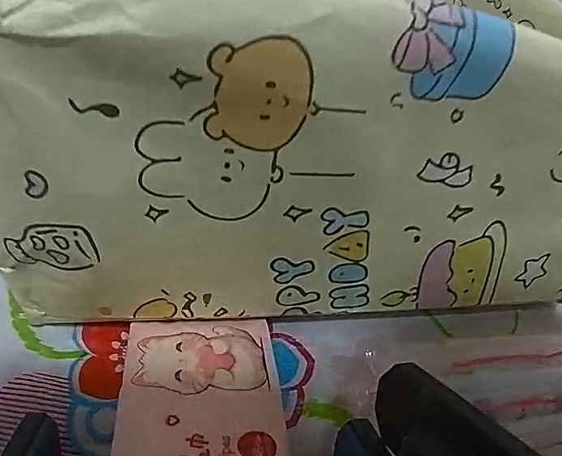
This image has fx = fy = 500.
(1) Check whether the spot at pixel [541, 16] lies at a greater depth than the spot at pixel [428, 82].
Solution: Yes
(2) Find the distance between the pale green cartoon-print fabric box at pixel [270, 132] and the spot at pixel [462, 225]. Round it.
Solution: About 6 cm
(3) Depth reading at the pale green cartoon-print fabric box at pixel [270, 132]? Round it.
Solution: About 10 cm
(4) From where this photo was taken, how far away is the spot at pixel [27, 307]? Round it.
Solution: About 12 cm
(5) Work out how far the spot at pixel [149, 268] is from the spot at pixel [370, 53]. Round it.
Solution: About 7 cm
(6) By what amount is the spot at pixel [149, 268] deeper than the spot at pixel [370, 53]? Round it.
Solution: About 3 cm
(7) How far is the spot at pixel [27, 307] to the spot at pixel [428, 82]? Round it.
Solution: About 12 cm
